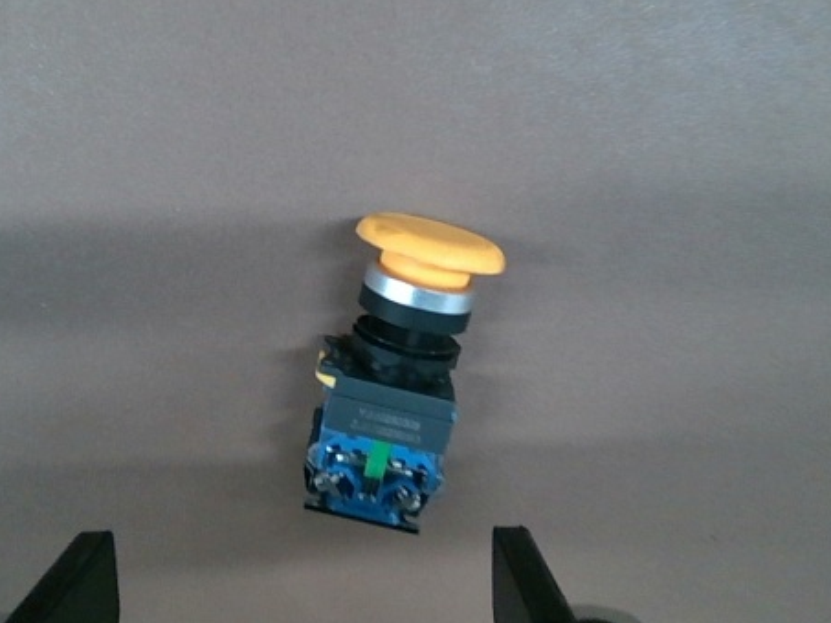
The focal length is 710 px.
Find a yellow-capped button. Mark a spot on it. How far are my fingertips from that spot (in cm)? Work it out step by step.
Where the fingertips would meet: at (304, 547), depth ≈ 16.4 cm
Yellow-capped button: at (430, 253), depth ≈ 17.2 cm
Forward = object depth - fingertip depth = 17.2 - 16.4 = 0.8 cm
Right of the fingertips ≈ 3.0 cm
Down from the fingertips ≈ -6.8 cm
Total distance = √(forward² + right² + down²) = √(0.8² + 3.0² + (-6.8)²) = 7.5 cm
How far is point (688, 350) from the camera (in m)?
0.210
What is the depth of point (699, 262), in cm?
20.4
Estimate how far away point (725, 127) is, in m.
0.197
